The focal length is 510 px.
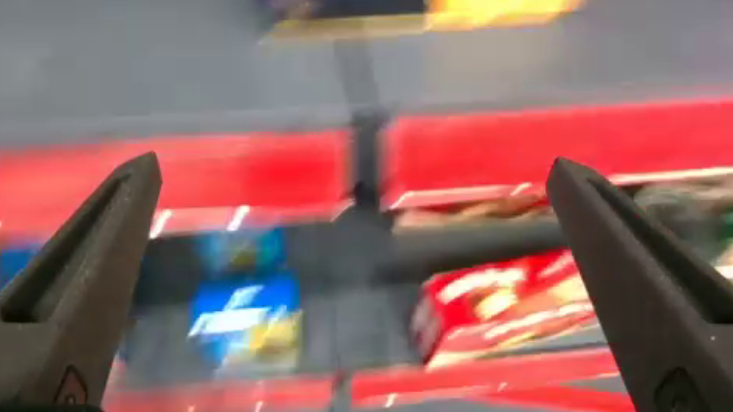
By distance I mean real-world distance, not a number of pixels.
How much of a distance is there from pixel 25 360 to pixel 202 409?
1.769ft

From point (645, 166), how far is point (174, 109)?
0.230 m

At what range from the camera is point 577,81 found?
0.246 meters

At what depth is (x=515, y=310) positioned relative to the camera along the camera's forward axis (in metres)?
0.507

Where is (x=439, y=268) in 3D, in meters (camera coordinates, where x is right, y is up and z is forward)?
(0.088, -0.077, 0.636)

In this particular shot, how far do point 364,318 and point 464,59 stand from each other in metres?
0.407

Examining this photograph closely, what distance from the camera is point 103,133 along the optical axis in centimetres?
21.0

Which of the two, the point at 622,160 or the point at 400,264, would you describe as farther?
the point at 400,264

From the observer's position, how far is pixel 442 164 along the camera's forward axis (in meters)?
0.243

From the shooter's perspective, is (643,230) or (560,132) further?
(560,132)

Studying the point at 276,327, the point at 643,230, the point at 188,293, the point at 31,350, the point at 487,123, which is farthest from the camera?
the point at 188,293

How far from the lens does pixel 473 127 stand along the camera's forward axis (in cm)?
23.5

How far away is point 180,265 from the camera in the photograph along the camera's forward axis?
0.598 metres

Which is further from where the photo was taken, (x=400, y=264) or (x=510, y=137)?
(x=400, y=264)

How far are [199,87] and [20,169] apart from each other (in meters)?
0.086

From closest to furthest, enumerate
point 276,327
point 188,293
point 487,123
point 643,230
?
point 643,230 → point 487,123 → point 276,327 → point 188,293

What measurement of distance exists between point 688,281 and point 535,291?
0.443 metres

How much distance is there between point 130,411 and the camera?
0.533m

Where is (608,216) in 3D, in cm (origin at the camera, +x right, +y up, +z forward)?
(4.8, -0.2, 10.6)

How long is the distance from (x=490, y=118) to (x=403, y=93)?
41 millimetres

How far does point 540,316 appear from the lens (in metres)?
0.521

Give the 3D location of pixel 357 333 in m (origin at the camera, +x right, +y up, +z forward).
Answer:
(-0.012, -0.147, 0.588)

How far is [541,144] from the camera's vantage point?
245 mm
